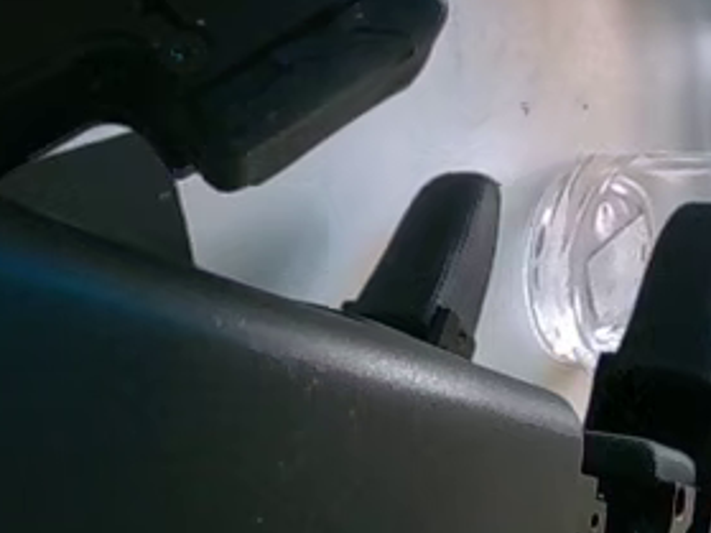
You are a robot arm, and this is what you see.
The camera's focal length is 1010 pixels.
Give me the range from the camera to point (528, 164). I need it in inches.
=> Approximately 9.8 in.
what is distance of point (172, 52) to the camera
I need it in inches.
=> Approximately 3.0 in.
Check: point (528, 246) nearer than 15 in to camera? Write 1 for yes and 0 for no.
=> 1
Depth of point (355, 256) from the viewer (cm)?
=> Approximately 21.4 cm.
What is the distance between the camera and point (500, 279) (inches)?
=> Approximately 9.7 in.
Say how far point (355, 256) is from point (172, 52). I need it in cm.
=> Approximately 13.9 cm.
